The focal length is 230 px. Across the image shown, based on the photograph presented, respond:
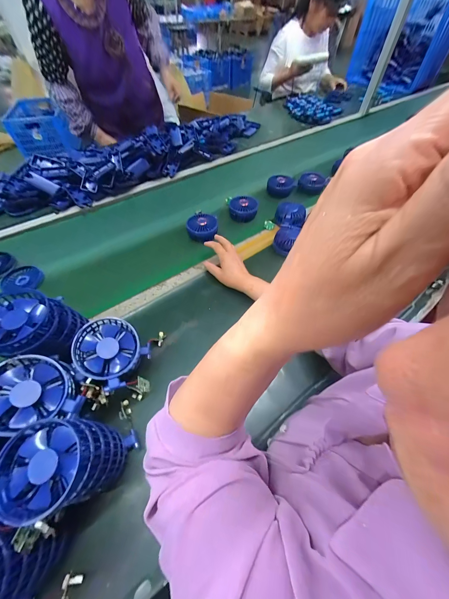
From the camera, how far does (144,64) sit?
3.207ft

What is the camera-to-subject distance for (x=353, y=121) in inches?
47.29

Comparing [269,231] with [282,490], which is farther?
[269,231]

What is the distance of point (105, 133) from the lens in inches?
41.81

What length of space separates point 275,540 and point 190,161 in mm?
993

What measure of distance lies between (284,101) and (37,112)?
1.999 metres

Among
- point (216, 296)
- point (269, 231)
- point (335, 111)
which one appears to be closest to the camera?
point (216, 296)

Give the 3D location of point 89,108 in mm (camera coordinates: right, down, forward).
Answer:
(-576, -811, 999)

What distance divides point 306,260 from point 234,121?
3.981ft

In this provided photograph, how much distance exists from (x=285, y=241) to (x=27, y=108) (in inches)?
102.61

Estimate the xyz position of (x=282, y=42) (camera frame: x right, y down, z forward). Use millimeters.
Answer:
(289, -1279, 1168)

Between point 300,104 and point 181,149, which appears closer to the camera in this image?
point 181,149

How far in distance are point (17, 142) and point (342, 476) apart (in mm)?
2712

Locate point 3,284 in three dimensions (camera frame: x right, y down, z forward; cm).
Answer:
(-51.6, -3.6, 54.7)

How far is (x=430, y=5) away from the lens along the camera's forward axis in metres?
1.539

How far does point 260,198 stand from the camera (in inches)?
32.08

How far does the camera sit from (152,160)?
0.805 m

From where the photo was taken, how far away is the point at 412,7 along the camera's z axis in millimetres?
1461

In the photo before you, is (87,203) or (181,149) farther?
(181,149)

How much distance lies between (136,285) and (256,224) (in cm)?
48.8

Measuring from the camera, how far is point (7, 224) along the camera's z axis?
2.205 feet

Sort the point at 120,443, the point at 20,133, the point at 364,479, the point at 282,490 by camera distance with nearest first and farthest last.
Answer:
the point at 364,479 < the point at 282,490 < the point at 120,443 < the point at 20,133

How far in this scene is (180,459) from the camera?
20.2 centimetres
